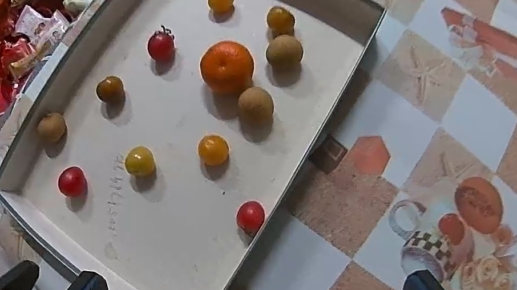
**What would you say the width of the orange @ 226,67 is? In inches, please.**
~1.5 in

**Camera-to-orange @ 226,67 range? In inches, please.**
~9.2 in

